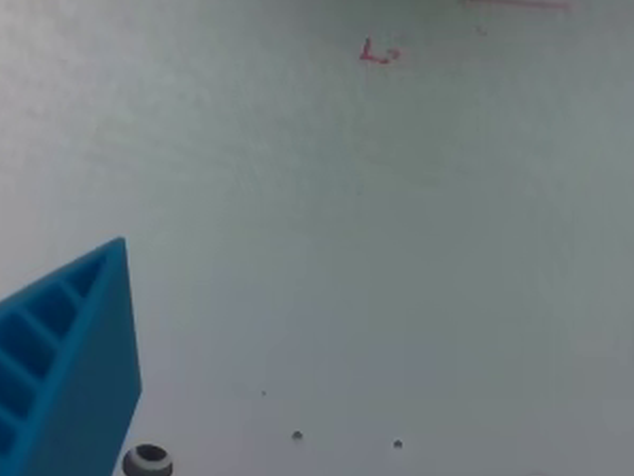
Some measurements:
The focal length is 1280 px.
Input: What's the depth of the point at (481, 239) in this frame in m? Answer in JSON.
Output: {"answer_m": 0.430}
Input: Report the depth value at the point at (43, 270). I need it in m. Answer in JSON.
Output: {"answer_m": 0.442}
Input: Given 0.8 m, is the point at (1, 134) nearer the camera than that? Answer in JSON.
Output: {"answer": true}
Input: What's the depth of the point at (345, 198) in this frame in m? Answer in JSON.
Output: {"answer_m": 0.425}
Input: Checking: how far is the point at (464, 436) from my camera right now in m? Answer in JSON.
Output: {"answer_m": 0.465}
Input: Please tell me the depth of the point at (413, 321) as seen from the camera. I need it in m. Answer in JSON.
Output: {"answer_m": 0.445}
